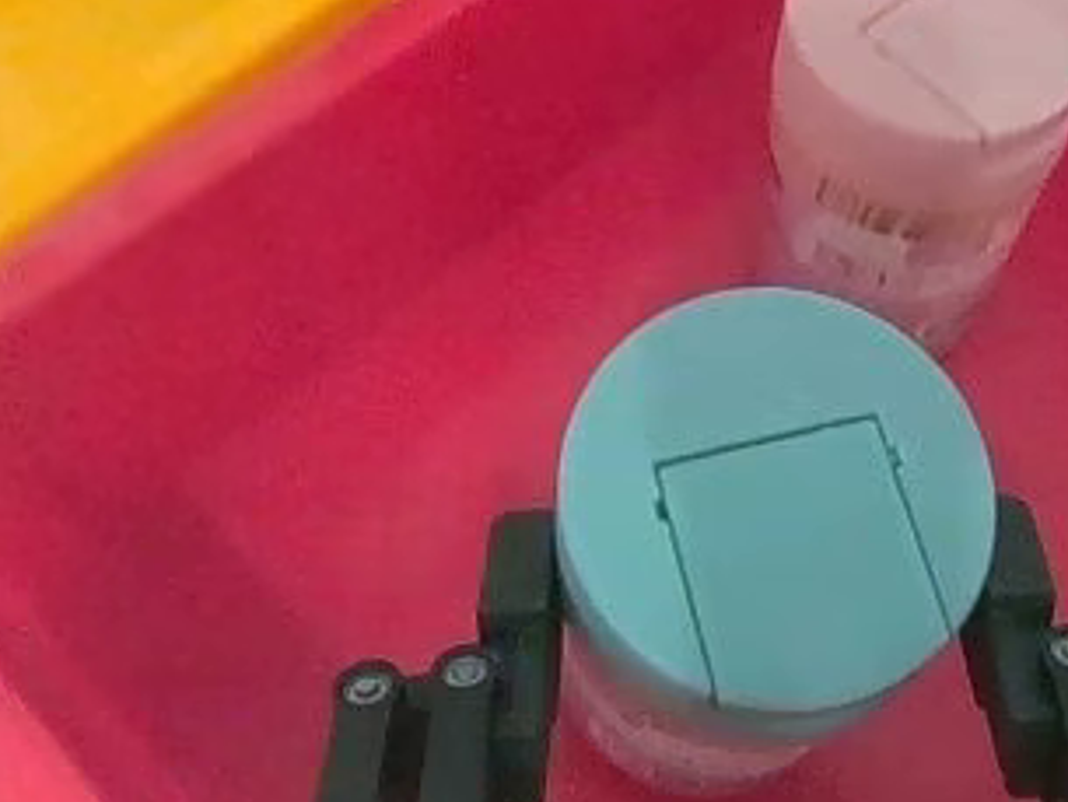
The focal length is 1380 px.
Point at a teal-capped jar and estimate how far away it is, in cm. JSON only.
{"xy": [772, 527], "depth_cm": 14.9}
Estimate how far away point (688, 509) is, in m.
0.15
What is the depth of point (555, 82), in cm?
25.8
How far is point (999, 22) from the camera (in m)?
0.21
